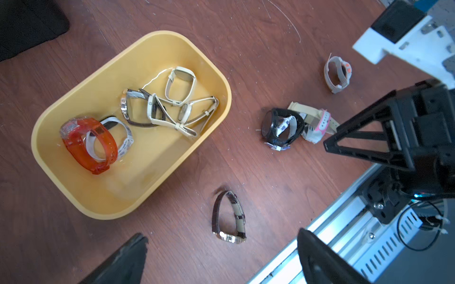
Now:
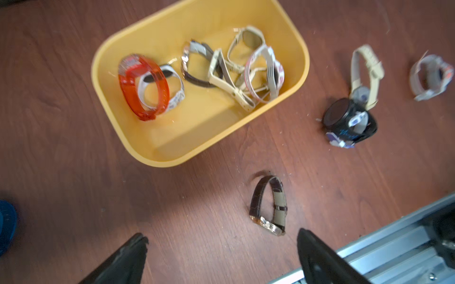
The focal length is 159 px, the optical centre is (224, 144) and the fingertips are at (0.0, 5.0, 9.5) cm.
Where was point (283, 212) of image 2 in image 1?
[242, 220]
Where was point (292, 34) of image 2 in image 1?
[213, 70]
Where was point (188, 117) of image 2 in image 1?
[141, 157]
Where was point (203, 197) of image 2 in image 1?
[170, 227]
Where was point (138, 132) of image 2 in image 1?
[94, 187]
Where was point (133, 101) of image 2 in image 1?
[83, 158]
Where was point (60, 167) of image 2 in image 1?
[21, 240]
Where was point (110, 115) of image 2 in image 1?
[59, 184]
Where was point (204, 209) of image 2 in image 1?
[174, 238]
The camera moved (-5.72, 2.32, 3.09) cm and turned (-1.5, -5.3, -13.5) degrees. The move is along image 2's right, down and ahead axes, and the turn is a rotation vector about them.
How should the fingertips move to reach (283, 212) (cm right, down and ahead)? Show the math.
In image 1: (242, 220)
Lens distortion: small
Without the rotation = (242, 220) rotated by (1.5, 5.3, 13.5) degrees = (239, 219)
Parallax in x = 239 − 283 = -44 px
Pixels from centre = 239 − 224 = 15 px
Depth = (focal length × move right − pixels from centre × move ahead) ÷ parallax = (159 × (-5.72) − 15 × 3.09) ÷ (-44) = (-909.48 − 46.35) ÷ (-44) = -955.83 ÷ (-44) = 21.7 cm
Right of the camera ≈ 8.0 cm
Down from the camera ≈ 8.7 cm
Offset = (right, down, depth) − fingertips = (8.0, 8.7, 21.7) − (0.0, 5.0, 9.5) = (8.0, 3.7, 12.2) cm
Would closing now pinch that exact spot? no
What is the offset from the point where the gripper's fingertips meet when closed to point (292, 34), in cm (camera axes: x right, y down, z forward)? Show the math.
In image 1: (213, 70)
Lens distortion: small
Without the rotation = (213, 70) rotated by (1.5, 5.3, 13.5) degrees = (246, 66)
Parallax in x = 246 − 292 = -46 px
Pixels from centre = 246 − 224 = 22 px
Depth = (focal length × move right − pixels from centre × move ahead) ÷ parallax = (159 × (-5.72) − 22 × 3.09) ÷ (-46) = (-909.48 − 67.98) ÷ (-46) = -977.46 ÷ (-46) = 21.2 cm
Right of the camera ≈ 9.0 cm
Down from the camera ≈ -13.7 cm
Offset = (right, down, depth) − fingertips = (9.0, -13.7, 21.2) − (0.0, 5.0, 9.5) = (9.0, -18.7, 11.7) cm
Would closing now pinch that exact spot? no
